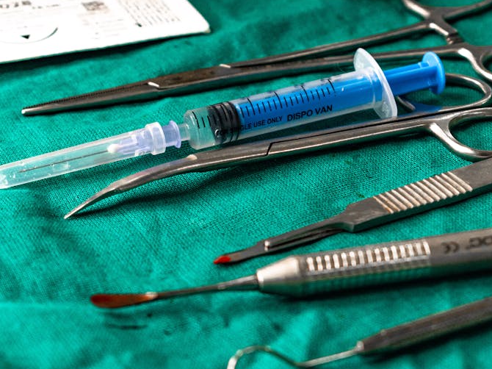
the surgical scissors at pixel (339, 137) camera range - 33.9 cm
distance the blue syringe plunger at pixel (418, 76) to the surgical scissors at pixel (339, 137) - 3.1 cm
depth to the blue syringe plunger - 35.7 cm
